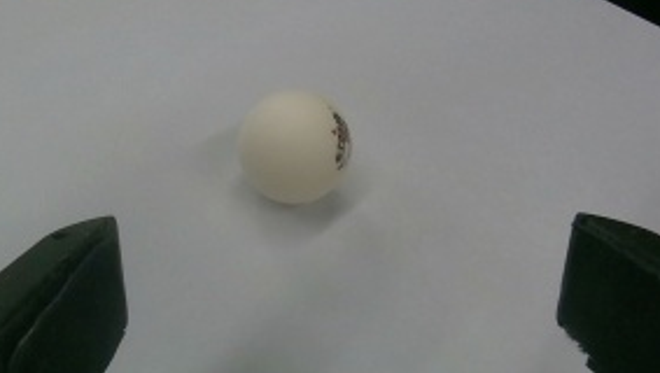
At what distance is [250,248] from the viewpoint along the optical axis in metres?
0.172

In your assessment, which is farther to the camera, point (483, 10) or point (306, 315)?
point (483, 10)

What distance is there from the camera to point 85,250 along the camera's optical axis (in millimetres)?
70

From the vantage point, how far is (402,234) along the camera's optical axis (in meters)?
0.190

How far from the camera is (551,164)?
9.22 inches

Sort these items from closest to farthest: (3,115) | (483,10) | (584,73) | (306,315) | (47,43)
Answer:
(306,315) < (3,115) < (47,43) < (584,73) < (483,10)

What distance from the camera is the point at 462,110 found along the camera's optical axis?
249 mm

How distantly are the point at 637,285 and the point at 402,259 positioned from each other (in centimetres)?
11.3

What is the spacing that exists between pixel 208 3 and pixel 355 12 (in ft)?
0.270

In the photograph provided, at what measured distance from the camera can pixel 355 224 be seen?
188mm

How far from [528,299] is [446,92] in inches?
4.55

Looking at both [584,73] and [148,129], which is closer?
[148,129]

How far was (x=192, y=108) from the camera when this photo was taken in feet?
0.699

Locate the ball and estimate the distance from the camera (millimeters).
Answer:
[297, 145], 163 millimeters

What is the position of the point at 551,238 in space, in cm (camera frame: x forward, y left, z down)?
(20.3, -8.6, 2.1)

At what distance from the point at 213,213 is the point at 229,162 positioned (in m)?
0.027

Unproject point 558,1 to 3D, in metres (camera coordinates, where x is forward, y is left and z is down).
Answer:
(0.354, -0.152, -0.123)

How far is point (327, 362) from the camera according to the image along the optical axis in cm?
15.0
